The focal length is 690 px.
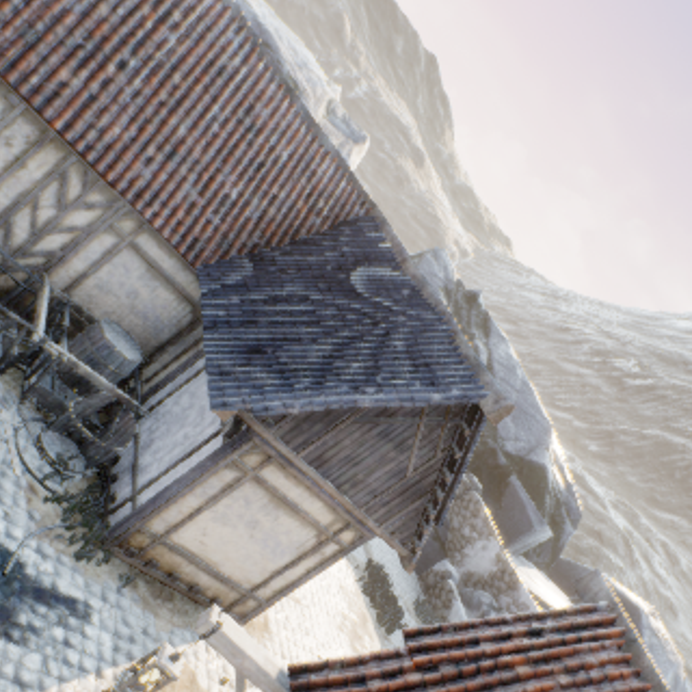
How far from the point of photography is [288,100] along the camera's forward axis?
1467 cm

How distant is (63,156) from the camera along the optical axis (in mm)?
11789

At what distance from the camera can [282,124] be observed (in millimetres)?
14464

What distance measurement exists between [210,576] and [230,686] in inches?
70.0

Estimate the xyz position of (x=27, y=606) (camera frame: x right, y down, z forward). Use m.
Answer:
(-3.85, 3.22, 8.49)

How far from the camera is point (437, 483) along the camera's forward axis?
11080 mm

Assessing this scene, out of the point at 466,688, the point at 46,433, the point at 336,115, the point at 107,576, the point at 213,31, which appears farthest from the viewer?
the point at 336,115

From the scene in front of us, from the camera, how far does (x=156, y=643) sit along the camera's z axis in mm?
9838

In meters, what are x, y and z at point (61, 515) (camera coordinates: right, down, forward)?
(-4.03, 2.51, 10.18)

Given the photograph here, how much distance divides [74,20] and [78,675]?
9437mm

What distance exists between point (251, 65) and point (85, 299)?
5.29 m

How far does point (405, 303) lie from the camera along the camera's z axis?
1212cm

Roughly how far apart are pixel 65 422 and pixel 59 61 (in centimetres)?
532

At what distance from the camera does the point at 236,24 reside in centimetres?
1393

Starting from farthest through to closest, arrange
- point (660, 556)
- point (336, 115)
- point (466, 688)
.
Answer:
point (660, 556), point (336, 115), point (466, 688)

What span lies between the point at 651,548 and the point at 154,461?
6220 cm

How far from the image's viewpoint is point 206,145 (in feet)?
43.5

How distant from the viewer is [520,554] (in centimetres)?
2837

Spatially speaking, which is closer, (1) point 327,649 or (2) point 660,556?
(1) point 327,649

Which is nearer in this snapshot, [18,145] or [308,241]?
[18,145]

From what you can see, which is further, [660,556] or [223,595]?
[660,556]

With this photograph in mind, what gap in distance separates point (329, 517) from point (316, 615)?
469 centimetres

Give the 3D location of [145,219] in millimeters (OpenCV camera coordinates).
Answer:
(-3169, -1918, 12290)
